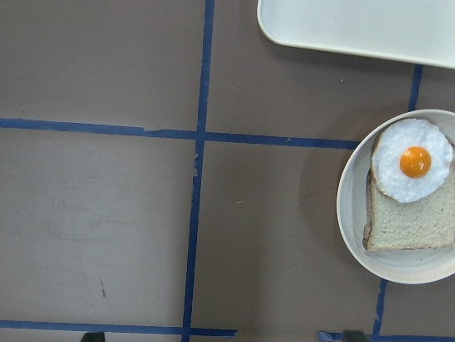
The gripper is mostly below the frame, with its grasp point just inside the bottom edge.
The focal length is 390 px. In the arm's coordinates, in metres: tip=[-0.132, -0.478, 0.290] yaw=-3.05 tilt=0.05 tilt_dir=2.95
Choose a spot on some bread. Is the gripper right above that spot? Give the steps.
Bread: pixel (422, 223)
Going straight down, the gripper lands at: (190, 219)
Gap right in the image ~ 0.268 m
Gap up in the image ~ -0.010 m
Image right, in the arm's axes = (cos(yaw), sin(yaw)) = (cos(-3.05), sin(-3.05)) = (-0.996, -0.091)
Image up, in the arm's axes = (-sin(yaw), cos(yaw)) = (0.091, -0.996)
Move = gap right * image right + gap up * image up = 0.268 * (-0.996, -0.091) + (-0.010) * (0.091, -0.996) = (-0.268, -0.014) m
New position = tip + move = (-0.132, -0.478) + (-0.268, -0.014) = (-0.400, -0.492) m
Length of the move = sqrt((-0.268)**2 + (-0.014)**2) = 0.268 m
Lined up (within 0.02 m)? 0.268 >= 0.02, so no
